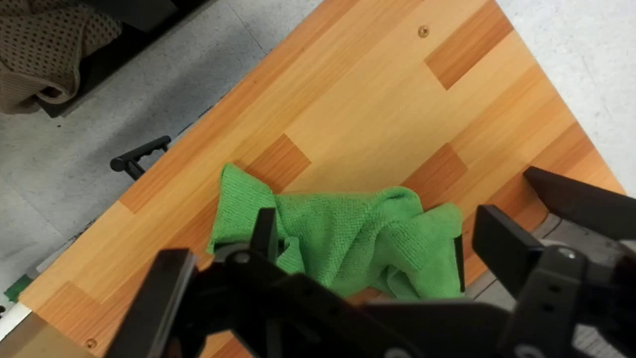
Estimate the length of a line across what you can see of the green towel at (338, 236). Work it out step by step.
Actual size ~ 16.7 cm
Edges: (216, 220), (454, 252)
Apparent size = sqrt((454 - 216)**2 + (252 - 220)**2) = 240 px
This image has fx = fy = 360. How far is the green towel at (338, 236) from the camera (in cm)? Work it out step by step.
Depth = focal length * actual size / apparent size = 360 * 16.7 / 240 = 25.1 cm
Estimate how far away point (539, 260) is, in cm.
11.3
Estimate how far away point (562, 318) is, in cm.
8.1
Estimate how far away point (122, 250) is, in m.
0.266
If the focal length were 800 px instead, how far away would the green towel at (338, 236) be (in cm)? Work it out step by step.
Depth = focal length * actual size / apparent size = 800 * 16.7 / 240 = 55.7 cm
